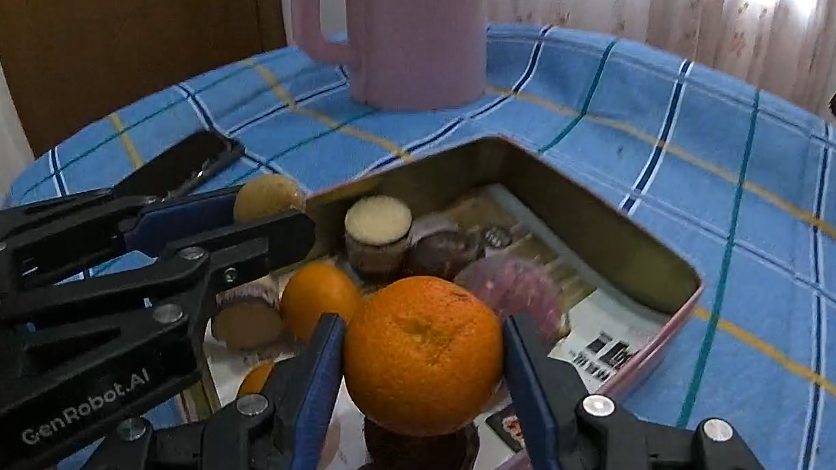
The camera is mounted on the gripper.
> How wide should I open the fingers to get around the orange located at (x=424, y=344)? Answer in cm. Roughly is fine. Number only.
4
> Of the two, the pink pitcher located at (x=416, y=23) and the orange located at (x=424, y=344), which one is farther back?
pink pitcher
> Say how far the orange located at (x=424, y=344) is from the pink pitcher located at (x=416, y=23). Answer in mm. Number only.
304
